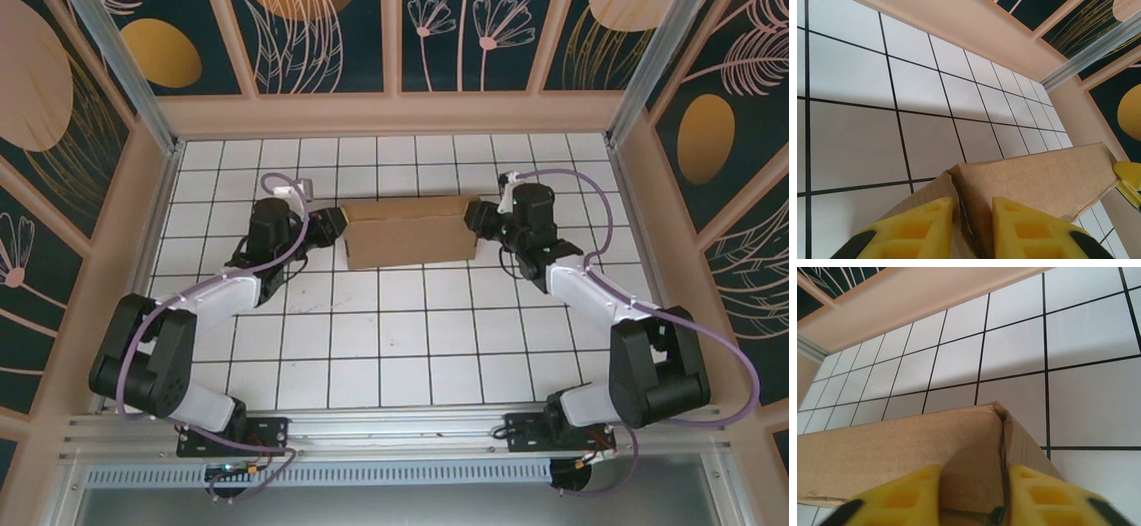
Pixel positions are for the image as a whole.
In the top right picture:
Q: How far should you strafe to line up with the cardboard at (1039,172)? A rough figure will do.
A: Roughly 2 in right for the cardboard at (1039,172).
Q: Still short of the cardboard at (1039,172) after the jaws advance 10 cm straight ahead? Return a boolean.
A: false
